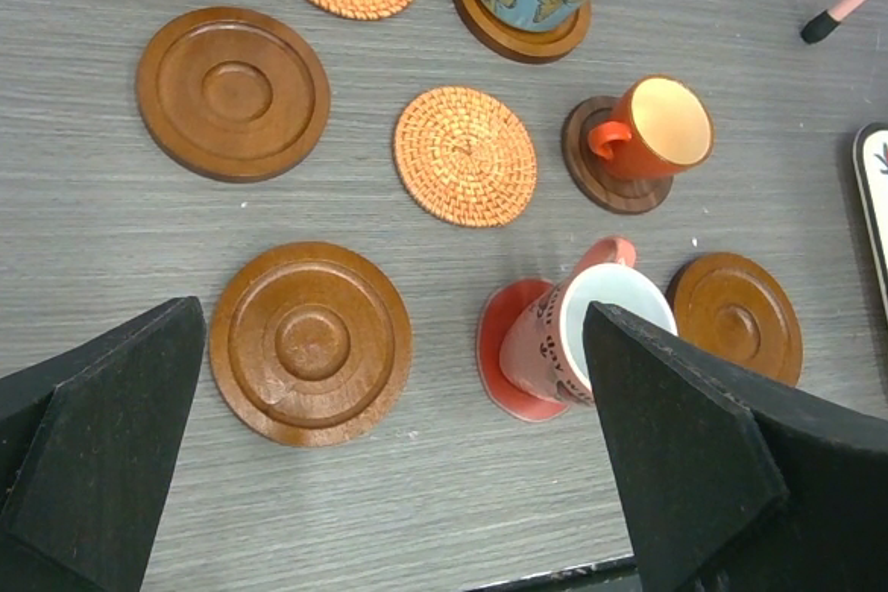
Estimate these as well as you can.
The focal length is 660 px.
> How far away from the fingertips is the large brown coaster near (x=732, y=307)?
380 millimetres
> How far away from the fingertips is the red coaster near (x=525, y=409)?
261 millimetres
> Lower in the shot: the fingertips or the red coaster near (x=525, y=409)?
the red coaster near (x=525, y=409)
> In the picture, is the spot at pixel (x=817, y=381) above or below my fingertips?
below
